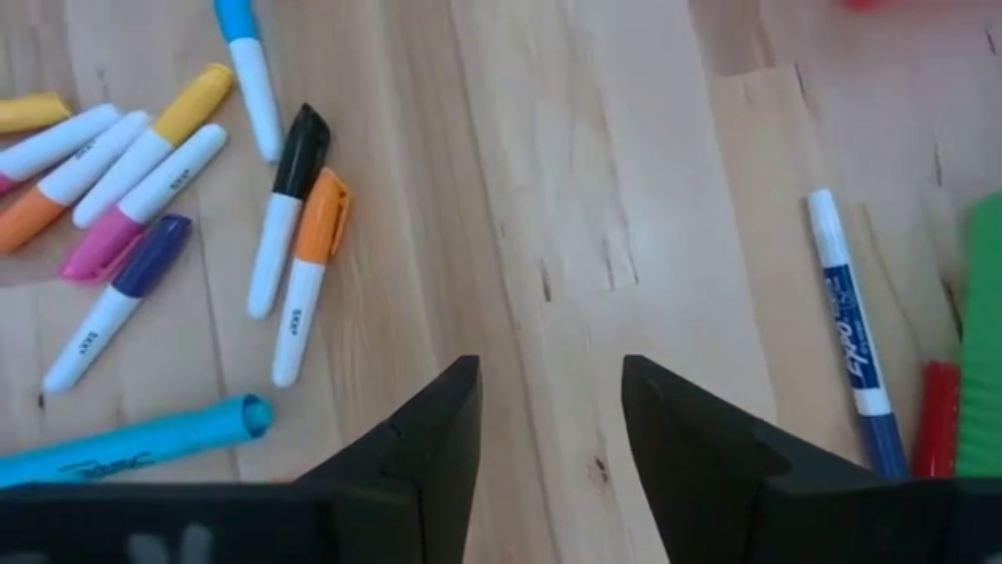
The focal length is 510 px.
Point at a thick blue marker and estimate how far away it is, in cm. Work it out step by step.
Location: (165, 439)
Edge pixels: (131, 428), (141, 468)
Size in the image = sqrt((141 - 131)^2 + (468 - 428)^2) = 41 px
Physical size: about 1.6 cm
Depth = focal length * physical size / size in the image = 510 * 1.6 / 41 = 19.9 cm
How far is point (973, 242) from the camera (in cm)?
20.0
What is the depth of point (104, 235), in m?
0.202
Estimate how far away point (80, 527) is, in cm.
3.6
